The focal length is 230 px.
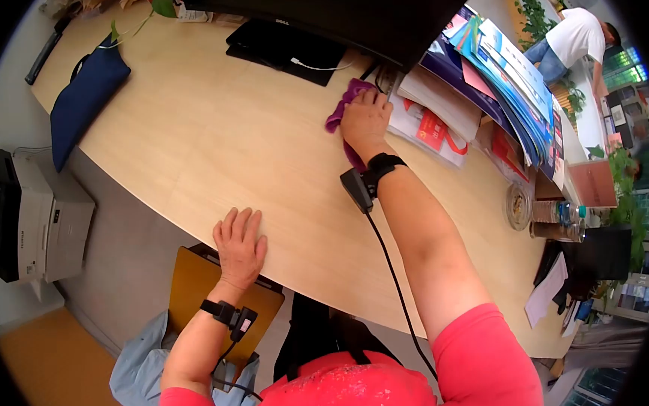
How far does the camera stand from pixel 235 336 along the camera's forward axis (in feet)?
1.10

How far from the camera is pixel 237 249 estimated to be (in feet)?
1.19

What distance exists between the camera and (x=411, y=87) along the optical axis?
390 millimetres

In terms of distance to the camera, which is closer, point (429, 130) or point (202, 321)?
point (202, 321)

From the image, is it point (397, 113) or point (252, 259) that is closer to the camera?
point (252, 259)

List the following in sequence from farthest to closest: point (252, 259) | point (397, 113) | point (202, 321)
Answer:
point (397, 113) → point (252, 259) → point (202, 321)

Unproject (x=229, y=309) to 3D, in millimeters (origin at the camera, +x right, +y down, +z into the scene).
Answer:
(-156, 177, 332)

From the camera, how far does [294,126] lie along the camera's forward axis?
1.381 ft

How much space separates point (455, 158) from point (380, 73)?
25.3cm

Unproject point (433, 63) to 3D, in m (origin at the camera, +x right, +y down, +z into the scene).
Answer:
(0.183, -0.232, 0.301)

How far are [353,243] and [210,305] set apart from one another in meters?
0.28

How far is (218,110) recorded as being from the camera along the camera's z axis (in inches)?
15.85

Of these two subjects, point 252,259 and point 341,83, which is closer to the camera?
point 252,259

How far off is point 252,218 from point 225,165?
0.391 feet

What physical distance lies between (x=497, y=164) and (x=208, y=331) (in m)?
0.72

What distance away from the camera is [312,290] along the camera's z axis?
0.42 metres

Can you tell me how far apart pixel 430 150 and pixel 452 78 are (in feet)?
0.57

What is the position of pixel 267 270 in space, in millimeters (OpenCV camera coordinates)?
(-106, 127, 414)

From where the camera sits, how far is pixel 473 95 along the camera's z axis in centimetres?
31.6

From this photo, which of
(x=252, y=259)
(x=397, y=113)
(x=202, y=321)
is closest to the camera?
(x=202, y=321)

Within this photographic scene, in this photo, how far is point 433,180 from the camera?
0.46 metres

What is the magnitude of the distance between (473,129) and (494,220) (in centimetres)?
24.4

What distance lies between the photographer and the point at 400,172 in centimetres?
30.2
